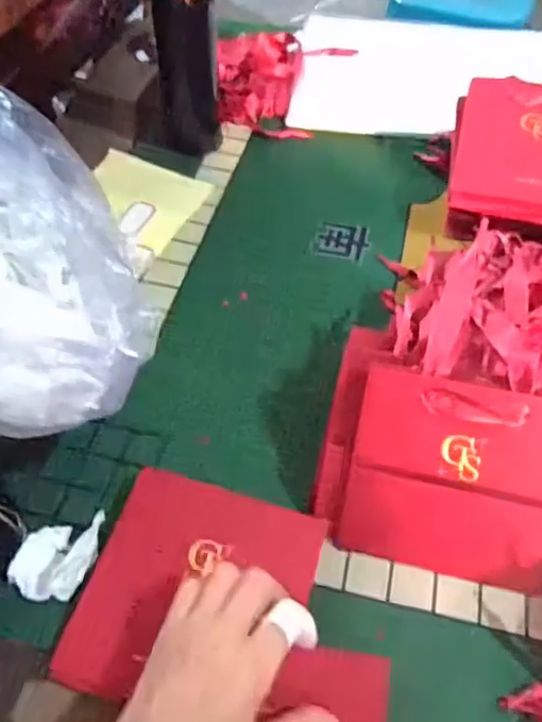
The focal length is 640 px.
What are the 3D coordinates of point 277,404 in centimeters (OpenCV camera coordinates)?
(0.6, 3.7, 54.2)

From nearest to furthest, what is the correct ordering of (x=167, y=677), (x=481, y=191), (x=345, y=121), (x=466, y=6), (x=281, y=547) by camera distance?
(x=167, y=677)
(x=281, y=547)
(x=481, y=191)
(x=345, y=121)
(x=466, y=6)

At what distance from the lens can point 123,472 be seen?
1.615 ft

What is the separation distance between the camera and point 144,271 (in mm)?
620

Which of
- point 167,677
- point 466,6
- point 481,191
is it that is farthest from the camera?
point 466,6

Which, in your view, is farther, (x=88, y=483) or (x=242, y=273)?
(x=242, y=273)

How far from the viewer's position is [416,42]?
84.8 centimetres

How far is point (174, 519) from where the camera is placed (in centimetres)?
44.2

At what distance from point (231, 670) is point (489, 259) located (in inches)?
15.47

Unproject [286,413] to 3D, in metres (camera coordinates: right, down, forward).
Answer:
(0.013, 0.044, 0.538)

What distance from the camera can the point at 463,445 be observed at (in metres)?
0.418

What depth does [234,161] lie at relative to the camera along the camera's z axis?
28.32 inches

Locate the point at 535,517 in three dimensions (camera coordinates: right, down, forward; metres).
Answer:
(0.173, 0.103, 0.417)

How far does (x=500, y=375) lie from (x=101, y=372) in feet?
0.869

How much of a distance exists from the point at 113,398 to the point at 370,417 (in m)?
0.170

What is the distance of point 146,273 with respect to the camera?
2.014ft

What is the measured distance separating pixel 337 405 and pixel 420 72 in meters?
0.550

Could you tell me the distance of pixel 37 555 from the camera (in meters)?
0.436

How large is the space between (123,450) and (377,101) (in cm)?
53.4

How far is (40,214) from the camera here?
46.7 cm

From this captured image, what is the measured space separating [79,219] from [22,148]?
63 millimetres

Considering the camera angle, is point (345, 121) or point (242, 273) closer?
point (242, 273)

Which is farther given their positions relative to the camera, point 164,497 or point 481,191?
point 481,191
